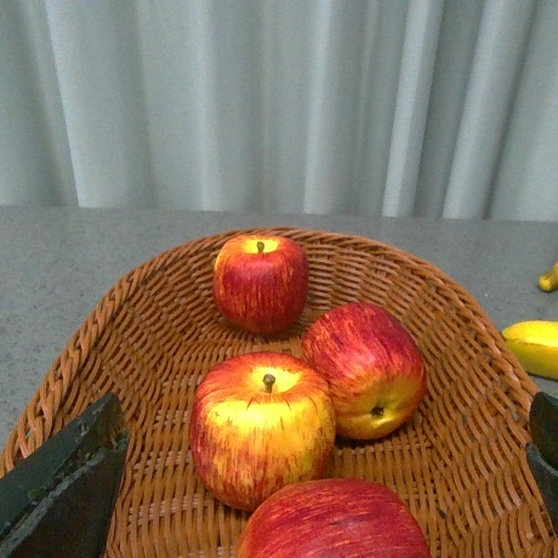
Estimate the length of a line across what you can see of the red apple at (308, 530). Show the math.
Physical size ≈ 6.1 cm
Edge pixels: (244, 530), (421, 530)
Size in pixels = 421 - 244 = 177 px
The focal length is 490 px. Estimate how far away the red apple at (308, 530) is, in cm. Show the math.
Distance = focal length × physical size / size in pixels = 490 × 6.1 / 177 = 16.9 cm
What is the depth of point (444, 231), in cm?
59.9
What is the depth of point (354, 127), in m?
0.602
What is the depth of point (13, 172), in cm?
63.1
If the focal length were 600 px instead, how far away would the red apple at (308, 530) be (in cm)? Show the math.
Distance = focal length × physical size / size in pixels = 600 × 6.1 / 177 = 20.7 cm
